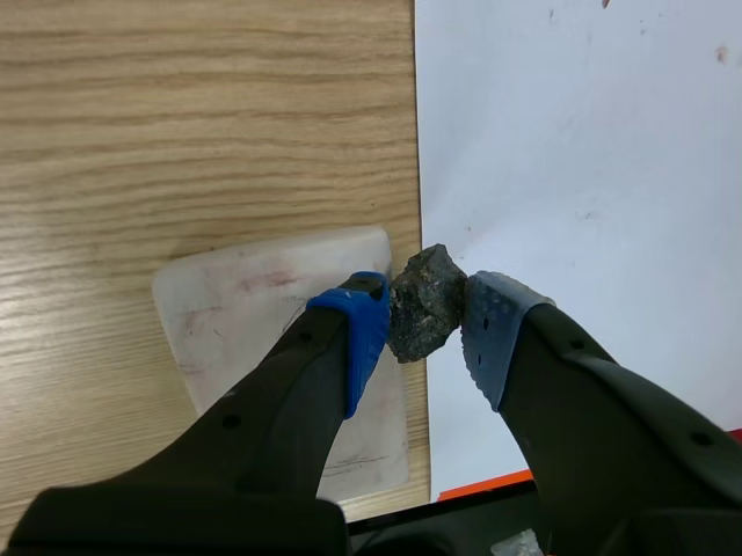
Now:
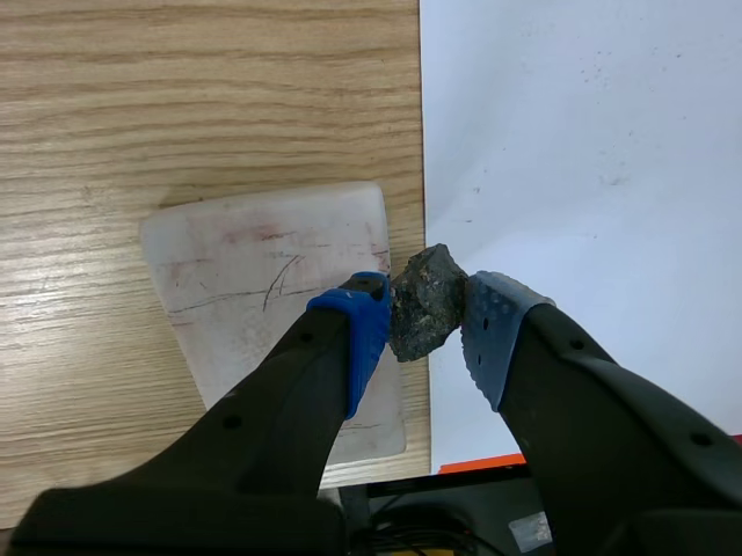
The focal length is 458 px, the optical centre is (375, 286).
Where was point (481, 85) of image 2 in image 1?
[470, 136]
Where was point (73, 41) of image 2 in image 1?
[90, 105]
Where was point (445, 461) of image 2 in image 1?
[444, 488]
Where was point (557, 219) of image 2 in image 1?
[538, 251]
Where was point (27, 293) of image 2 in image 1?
[25, 352]
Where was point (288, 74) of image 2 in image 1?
[296, 131]
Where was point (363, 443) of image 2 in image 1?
[369, 476]
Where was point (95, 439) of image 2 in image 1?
hidden
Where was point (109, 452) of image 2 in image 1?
hidden
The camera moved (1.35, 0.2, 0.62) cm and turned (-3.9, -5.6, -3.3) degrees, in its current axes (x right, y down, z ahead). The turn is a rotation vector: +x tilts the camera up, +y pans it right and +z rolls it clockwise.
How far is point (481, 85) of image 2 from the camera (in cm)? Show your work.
In image 1: (470, 136)
Lens distortion: small
With the camera's turn undone = (470, 136) rotated by (3.9, 5.6, 3.3) degrees = (531, 103)
Parallax in x = 531 - 481 = 50 px
Pixels from centre = 531 - 375 = 156 px
Depth = (focal length × move right - pixels from centre × move ahead) / parallax = (458 × 1.35 - 156 × 0.62) / 50 = (618.3 - 96.72) / 50 = 521.58 / 50 = 10.4 cm
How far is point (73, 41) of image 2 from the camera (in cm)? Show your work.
In image 1: (90, 105)
Lens distortion: small
With the camera's turn undone = (90, 105) rotated by (3.9, 5.6, 3.3) degrees = (153, 64)
Parallax in x = 153 - 73 = 80 px
Pixels from centre = 153 - 375 = -222 px
Depth = (focal length × move right - pixels from centre × move ahead) / parallax = (458 × 1.35 - (-222) × 0.62) / 80 = (618.3 - (-137.64)) / 80 = 755.94 / 80 = 9.4 cm
